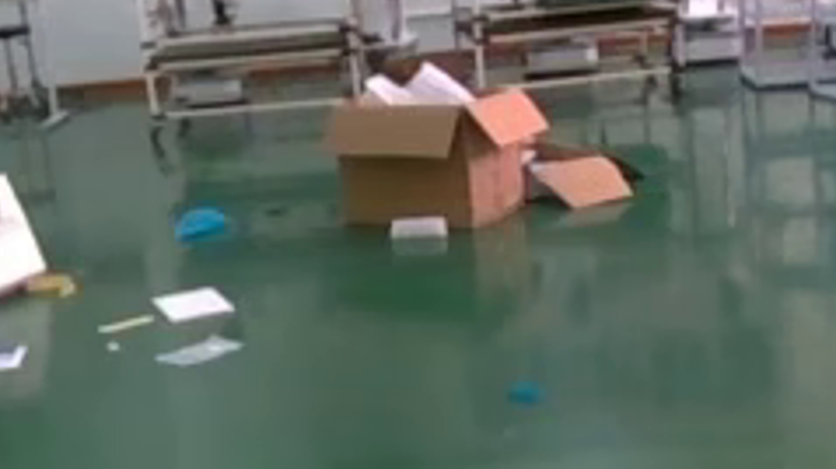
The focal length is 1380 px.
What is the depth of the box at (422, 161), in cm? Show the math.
Actual span: about 58.1 cm
Edges: (341, 164), (520, 159)
Span in pixels = sqrt((520 - 341)^2 + (164 - 159)^2) = 179 px
Depth = focal length * actual span / span in pixels = 1380 * 58.1 / 179 = 447.9 cm
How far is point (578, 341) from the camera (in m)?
3.564
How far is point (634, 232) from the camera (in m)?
4.550
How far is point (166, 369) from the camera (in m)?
3.554
